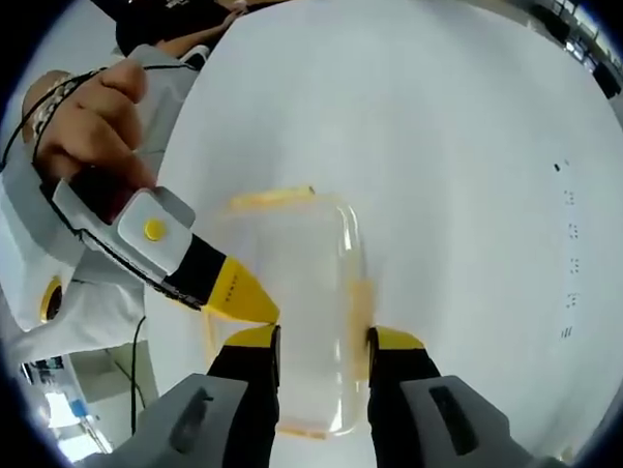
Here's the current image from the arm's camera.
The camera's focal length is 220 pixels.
Estimate depth: the container at pixel (x=291, y=312).
I'd estimate 0.198 m.
Estimate how far from the lens the point at (x=242, y=257) is.
That's 0.219 m.
What's the distance to the point at (x=353, y=153) from the camera position?
0.203 m from the camera.
So how far is the container at pixel (x=291, y=312) from the point at (x=383, y=321)?
About 0.085 m.
What depth would a depth sensor at the camera report for the point at (x=383, y=321)?
Close to 0.175 m.
Depth estimate for the point at (x=188, y=370), please.
About 0.223 m from the camera.
quick q: the point at (x=276, y=49) farther from cam than the point at (x=371, y=179)?
Yes
Estimate depth: the point at (x=393, y=83).
Maybe 0.203 m.
